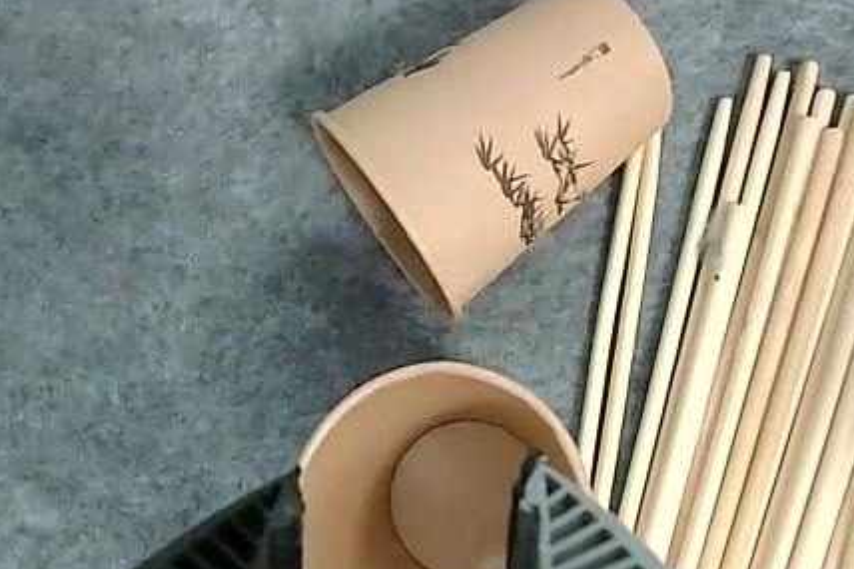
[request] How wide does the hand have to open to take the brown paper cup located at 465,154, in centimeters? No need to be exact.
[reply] It's about 6 centimeters across.
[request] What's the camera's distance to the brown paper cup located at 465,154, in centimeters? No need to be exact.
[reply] Looks like 24 centimeters.
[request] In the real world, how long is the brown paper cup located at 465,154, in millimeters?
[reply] About 104 millimeters, I think.
